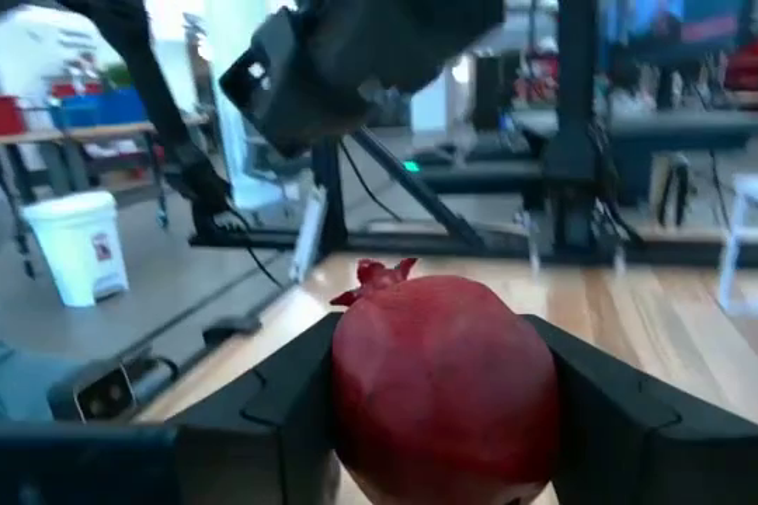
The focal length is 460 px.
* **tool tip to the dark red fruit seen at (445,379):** 3.4 centimetres
